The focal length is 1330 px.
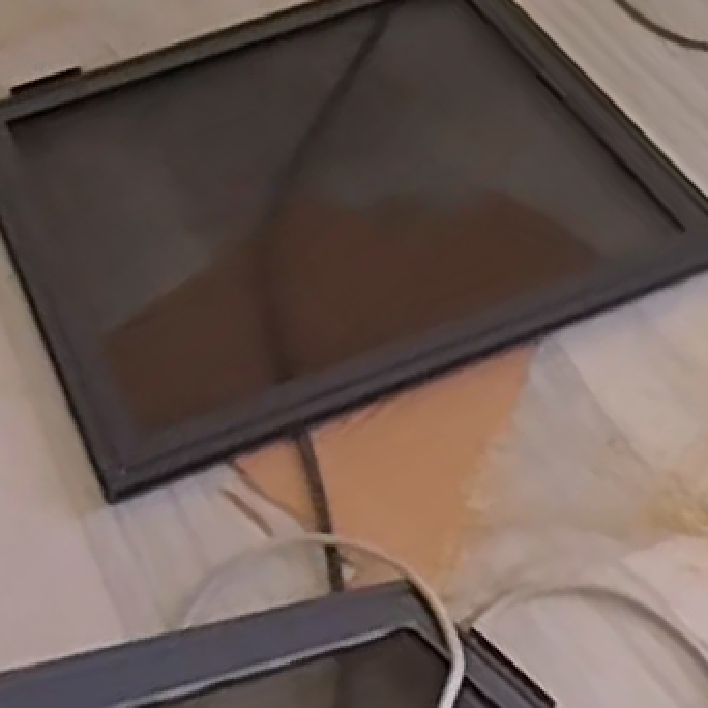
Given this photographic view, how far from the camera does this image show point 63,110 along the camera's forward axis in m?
1.35

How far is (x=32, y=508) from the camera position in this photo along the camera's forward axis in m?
1.01

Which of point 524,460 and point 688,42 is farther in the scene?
point 688,42

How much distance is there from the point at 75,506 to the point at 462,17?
712 millimetres

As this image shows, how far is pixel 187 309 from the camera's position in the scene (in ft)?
3.75

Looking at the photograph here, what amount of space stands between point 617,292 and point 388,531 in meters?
0.30

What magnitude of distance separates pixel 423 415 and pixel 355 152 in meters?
0.31

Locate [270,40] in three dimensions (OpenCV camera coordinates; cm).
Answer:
(-9.0, -33.8, 141.3)

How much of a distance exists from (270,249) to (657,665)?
0.47 m

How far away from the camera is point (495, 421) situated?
41.98 inches

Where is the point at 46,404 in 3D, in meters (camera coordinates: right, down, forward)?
(-0.253, 0.042, 1.093)

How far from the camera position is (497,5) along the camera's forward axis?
146.4cm

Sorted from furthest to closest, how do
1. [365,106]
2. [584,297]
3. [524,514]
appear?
[365,106], [584,297], [524,514]

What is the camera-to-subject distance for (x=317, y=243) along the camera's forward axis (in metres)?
1.18

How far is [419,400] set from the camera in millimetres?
1078

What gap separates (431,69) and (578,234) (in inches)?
10.61

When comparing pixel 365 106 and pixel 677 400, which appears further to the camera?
pixel 365 106

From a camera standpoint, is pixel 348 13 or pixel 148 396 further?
pixel 348 13

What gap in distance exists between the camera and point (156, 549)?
988 millimetres

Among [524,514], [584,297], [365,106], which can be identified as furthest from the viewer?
[365,106]

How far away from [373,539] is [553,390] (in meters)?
0.21

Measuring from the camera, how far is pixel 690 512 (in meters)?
1.02

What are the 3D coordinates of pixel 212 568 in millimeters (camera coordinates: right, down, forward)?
(-103, 154, 972)
